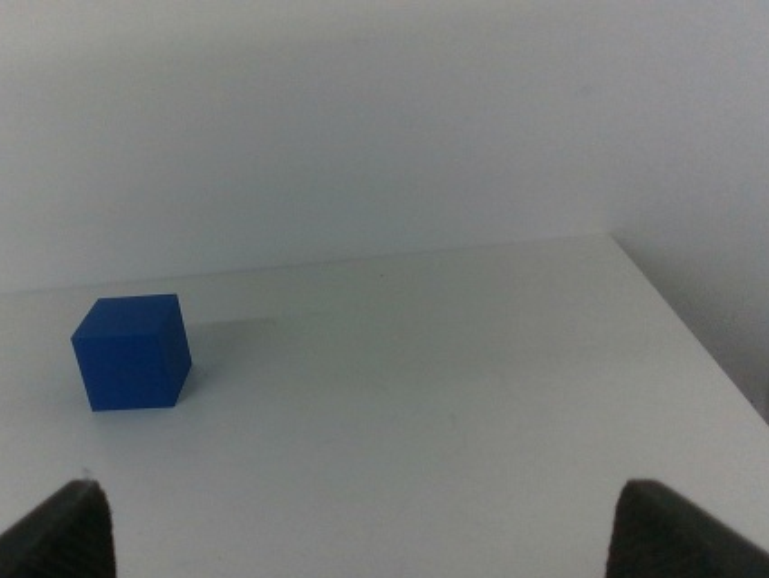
How far ahead of the fingertips, along the gripper's axis, is the blue cube, in millimeters? Answer in JSON. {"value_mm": 330}
so is the blue cube left of the tool tip or what
Answer in JSON. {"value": true}
